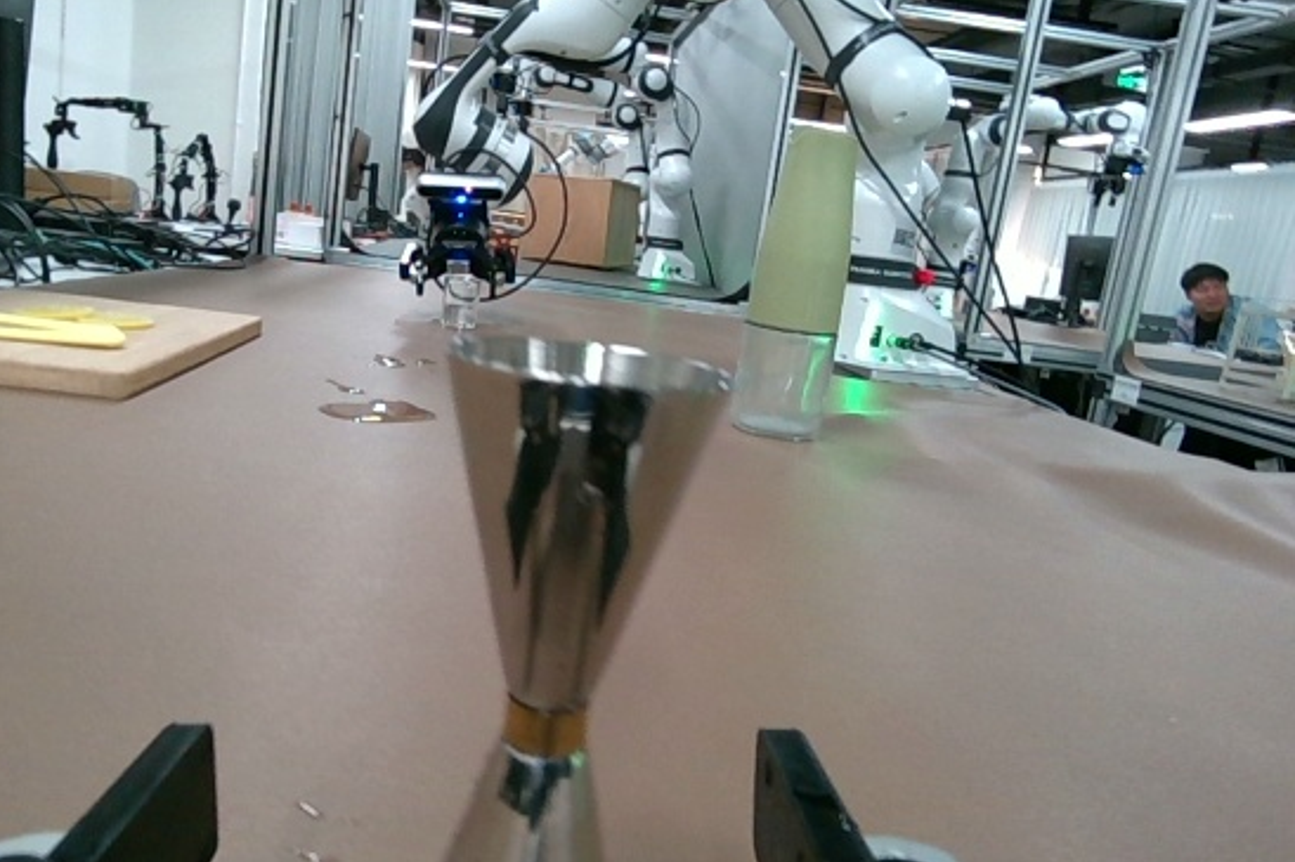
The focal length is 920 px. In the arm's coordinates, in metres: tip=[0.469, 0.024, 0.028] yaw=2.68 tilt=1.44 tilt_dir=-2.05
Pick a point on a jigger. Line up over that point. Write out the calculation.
Jigger: pixel (558, 627)
Spot straight below the gripper: (489, 745)
Gap right in the image ≈ 0.009 m
Gap up in the image ≈ -0.016 m (measured in the arm's xy plane; from this camera angle, the point appears above the landing spot)
Image right, in the arm's axes = (cos(yaw), sin(yaw)) = (cos(2.68), sin(2.68)) = (-0.895, 0.445)
Image up, in the arm's axes = (-sin(yaw), cos(yaw)) = (-0.445, -0.895)
Move = gap right × image right + gap up × image up = 0.009 × (-0.895, 0.445) + (-0.016) × (-0.445, -0.895) = (-0.001, 0.018) m
Goal = tip + move = (0.469, 0.024) + (-0.001, 0.018) = (0.468, 0.042) m
Length of the move = √((-0.001)² + 0.018²) = 0.018 m
Lined up before the move (within 0.02 m)? 0.018 < 0.02, so yes
